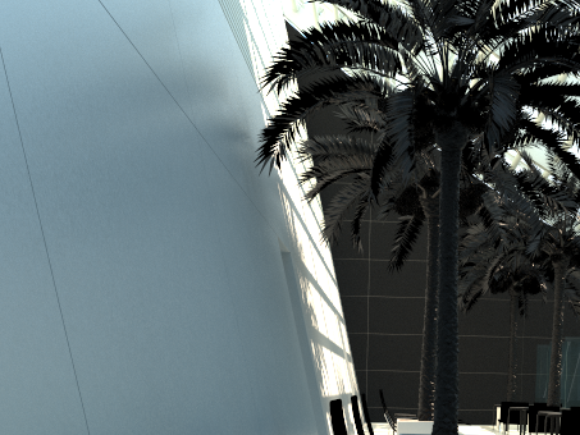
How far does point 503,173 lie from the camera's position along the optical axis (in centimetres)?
1779

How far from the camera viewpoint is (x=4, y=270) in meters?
3.67

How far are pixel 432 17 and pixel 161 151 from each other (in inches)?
267

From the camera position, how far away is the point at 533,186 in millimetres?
19728

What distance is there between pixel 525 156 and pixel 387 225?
38.6 feet

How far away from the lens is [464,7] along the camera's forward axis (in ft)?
43.8

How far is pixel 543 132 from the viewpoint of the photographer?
564 inches

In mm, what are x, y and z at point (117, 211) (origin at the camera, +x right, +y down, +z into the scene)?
(-817, -12, 5601)

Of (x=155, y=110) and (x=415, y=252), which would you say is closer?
(x=155, y=110)

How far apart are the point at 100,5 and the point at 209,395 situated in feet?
7.33

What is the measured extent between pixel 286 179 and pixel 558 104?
798 centimetres

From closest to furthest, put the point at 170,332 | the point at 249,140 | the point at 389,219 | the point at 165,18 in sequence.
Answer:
the point at 170,332
the point at 165,18
the point at 249,140
the point at 389,219

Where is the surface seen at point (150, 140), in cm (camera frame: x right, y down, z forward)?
(-82, -43, 707)

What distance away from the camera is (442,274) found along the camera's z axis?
44.1 feet

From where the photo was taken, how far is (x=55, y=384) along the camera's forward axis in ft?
12.7

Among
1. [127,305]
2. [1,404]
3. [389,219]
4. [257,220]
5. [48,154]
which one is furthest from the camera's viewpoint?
[389,219]

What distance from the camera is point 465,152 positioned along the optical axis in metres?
15.7

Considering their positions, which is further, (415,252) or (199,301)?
(415,252)

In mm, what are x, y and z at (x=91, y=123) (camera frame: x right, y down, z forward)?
(-902, -402, 5534)

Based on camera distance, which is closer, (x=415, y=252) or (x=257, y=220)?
(x=257, y=220)

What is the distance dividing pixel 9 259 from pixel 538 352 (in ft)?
107

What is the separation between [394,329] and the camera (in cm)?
3785

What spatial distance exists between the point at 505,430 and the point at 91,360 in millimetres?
26380
